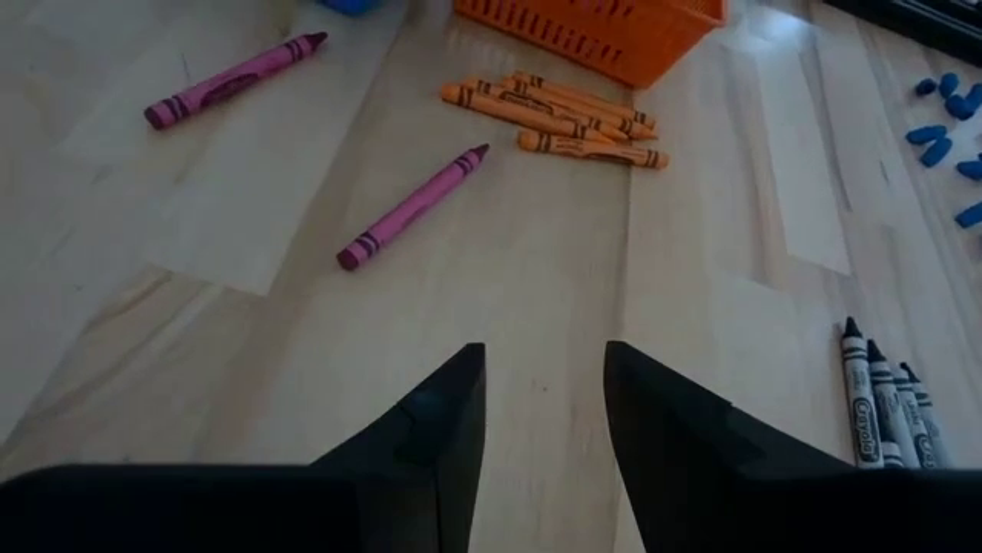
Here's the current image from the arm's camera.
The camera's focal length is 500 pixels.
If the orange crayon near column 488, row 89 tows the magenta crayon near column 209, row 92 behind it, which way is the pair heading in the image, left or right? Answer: Right.
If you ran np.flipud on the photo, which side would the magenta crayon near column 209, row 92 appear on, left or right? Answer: Left.
